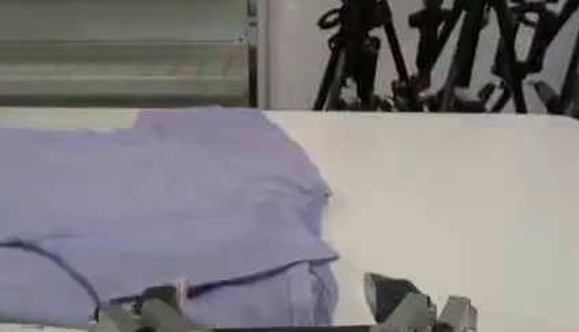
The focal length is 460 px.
The surface at (303,245) is at a depth of 32.9 cm.
Taking depth into account, the surface at (542,14) and the surface at (296,312) are 121.8 cm apart.
From the viewpoint of this photo, the surface at (296,312) is 27.1 cm away.
The distance between the lens and the surface at (394,197) is 40.5 cm.
The surface at (550,52) and the surface at (181,33) are 102.3 cm apart.
